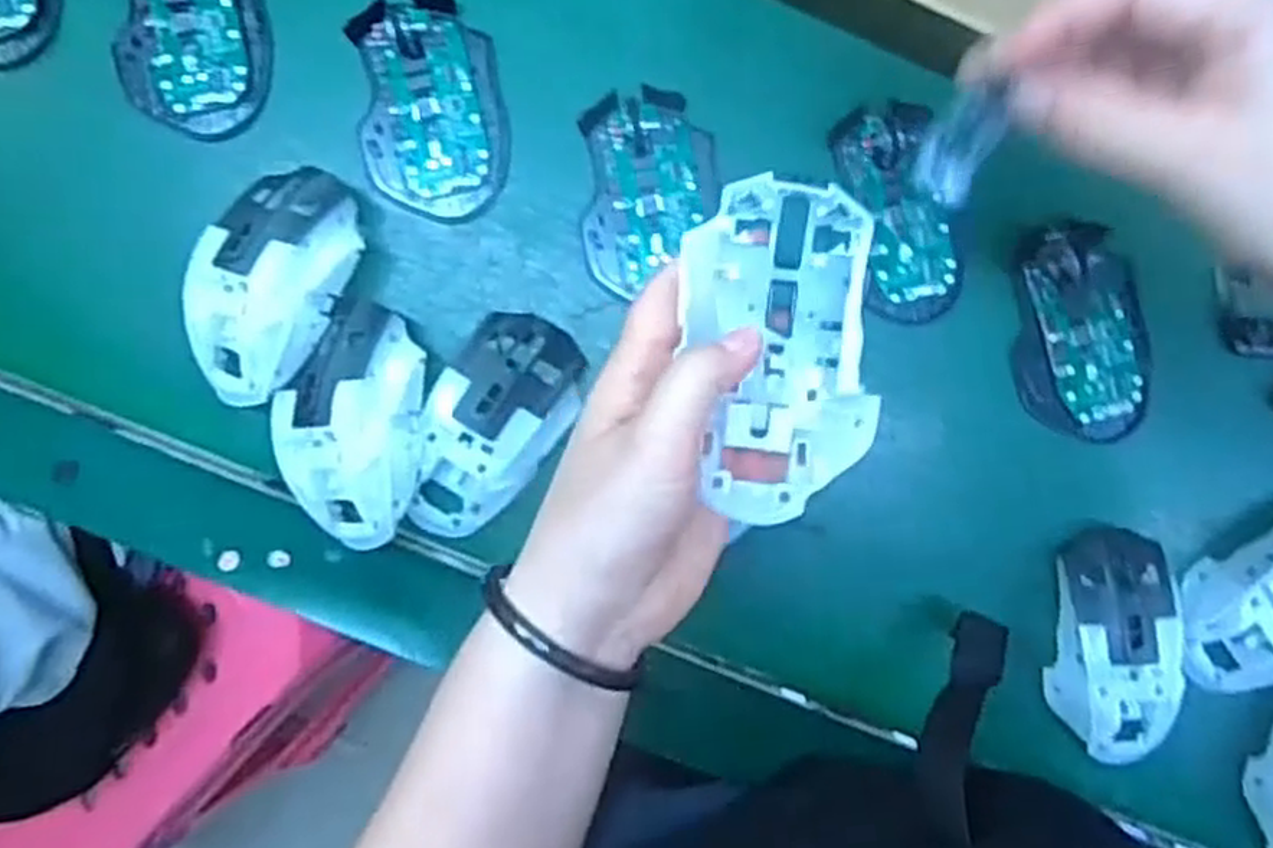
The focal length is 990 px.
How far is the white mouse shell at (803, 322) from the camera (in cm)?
34.7
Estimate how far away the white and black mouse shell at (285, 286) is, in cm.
48.2
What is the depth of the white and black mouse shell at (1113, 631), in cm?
50.8
